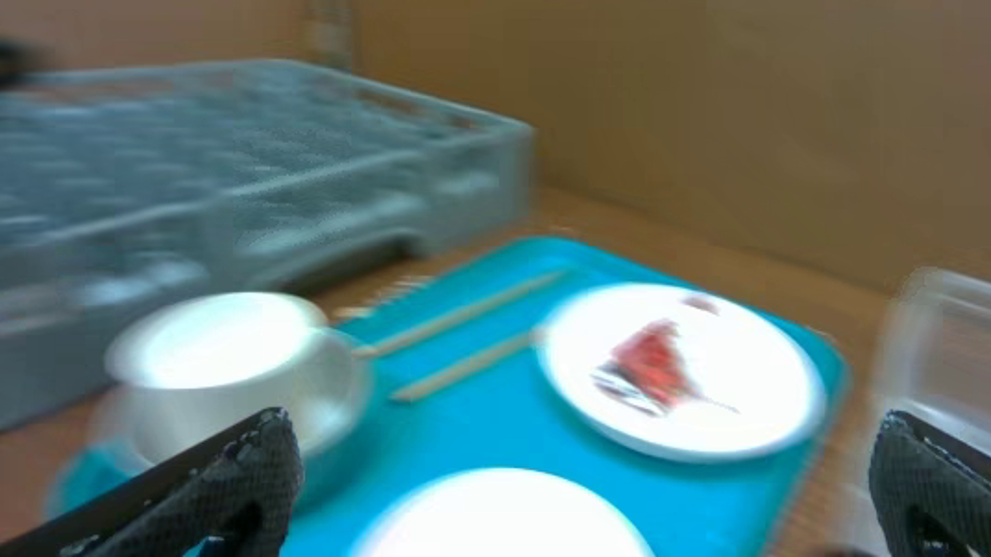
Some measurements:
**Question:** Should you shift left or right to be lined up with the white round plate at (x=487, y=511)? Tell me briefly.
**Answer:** From the hand's current position, the white round plate at (x=487, y=511) is to the left.

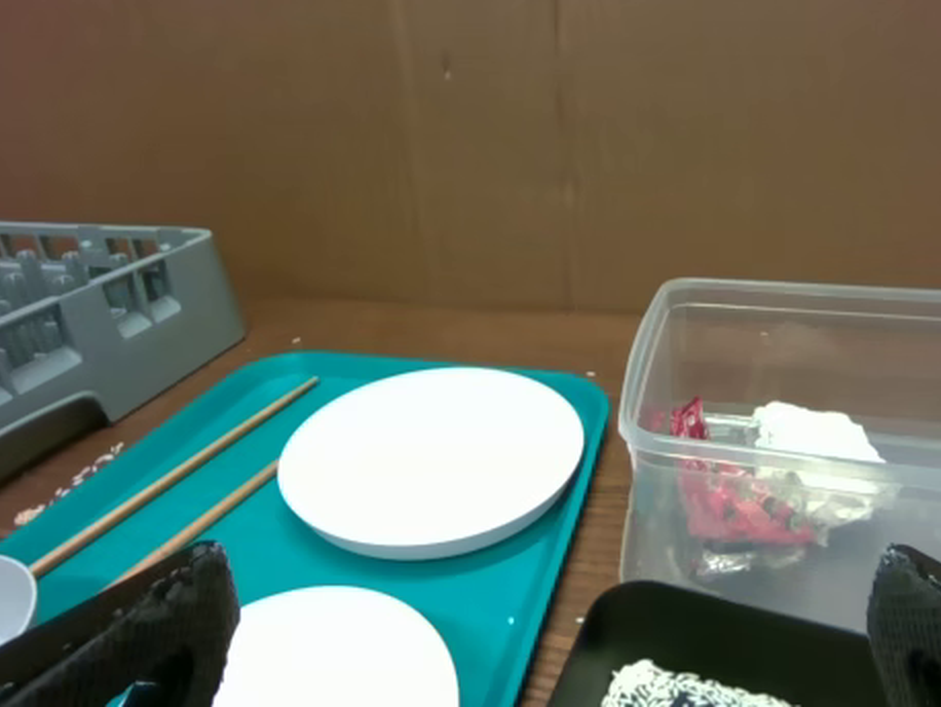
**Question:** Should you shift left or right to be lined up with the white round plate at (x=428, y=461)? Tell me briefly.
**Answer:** From the hand's current position, the white round plate at (x=428, y=461) is to the left.

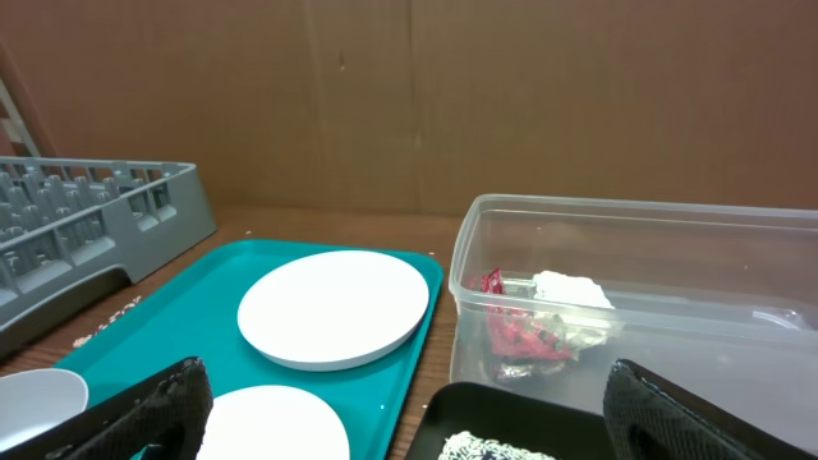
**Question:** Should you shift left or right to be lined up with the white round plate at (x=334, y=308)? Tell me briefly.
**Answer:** From the hand's current position, the white round plate at (x=334, y=308) is to the left.

